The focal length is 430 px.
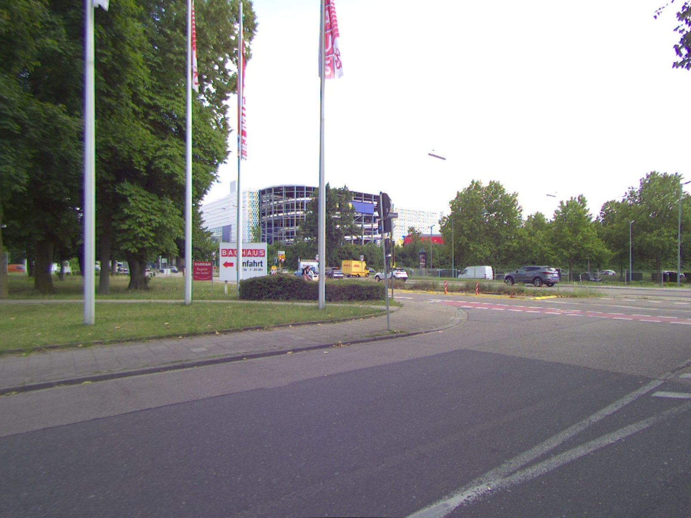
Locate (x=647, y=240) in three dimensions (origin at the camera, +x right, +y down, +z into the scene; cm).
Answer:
(4675, -276, 6504)

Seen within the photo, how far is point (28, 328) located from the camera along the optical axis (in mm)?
8729

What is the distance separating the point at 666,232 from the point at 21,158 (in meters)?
80.4

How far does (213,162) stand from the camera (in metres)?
21.5

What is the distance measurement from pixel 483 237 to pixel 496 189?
8512 millimetres

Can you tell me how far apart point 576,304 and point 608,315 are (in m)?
3.86

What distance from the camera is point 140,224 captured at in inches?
694

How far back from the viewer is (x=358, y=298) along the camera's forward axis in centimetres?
1623

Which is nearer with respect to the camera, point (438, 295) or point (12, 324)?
point (12, 324)

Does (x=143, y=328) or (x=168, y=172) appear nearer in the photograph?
(x=143, y=328)

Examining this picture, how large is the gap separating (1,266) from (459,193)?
6043 centimetres

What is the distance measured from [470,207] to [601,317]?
5774cm

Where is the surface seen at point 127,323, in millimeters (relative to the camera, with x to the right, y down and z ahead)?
(-4760, 1360, 9355)

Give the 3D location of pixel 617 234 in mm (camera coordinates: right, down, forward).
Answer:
(46642, -4098, 72102)

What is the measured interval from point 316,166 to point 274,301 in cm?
446

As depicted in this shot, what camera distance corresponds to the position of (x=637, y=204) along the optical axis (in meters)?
67.5

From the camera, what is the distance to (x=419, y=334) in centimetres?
953

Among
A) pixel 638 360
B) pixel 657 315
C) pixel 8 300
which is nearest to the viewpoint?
pixel 638 360

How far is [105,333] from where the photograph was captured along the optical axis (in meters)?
8.36

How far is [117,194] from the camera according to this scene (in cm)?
1775

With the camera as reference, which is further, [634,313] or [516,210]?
[516,210]

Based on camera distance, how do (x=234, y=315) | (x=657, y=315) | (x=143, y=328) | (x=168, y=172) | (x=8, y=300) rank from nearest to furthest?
(x=143, y=328) → (x=234, y=315) → (x=657, y=315) → (x=8, y=300) → (x=168, y=172)

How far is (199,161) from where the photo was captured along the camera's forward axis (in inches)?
885
